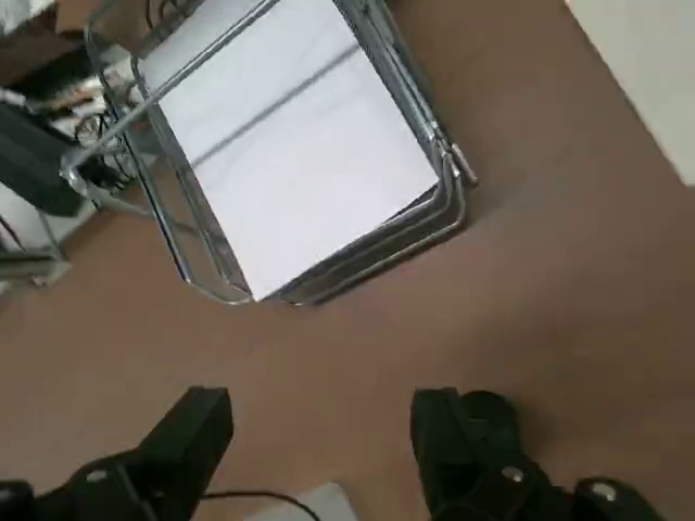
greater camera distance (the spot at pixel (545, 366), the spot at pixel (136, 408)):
the spot at pixel (136, 408)
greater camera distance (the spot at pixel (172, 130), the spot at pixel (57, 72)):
the spot at pixel (57, 72)
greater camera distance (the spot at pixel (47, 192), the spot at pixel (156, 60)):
the spot at pixel (47, 192)
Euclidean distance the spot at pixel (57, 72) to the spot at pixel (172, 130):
15.7 inches
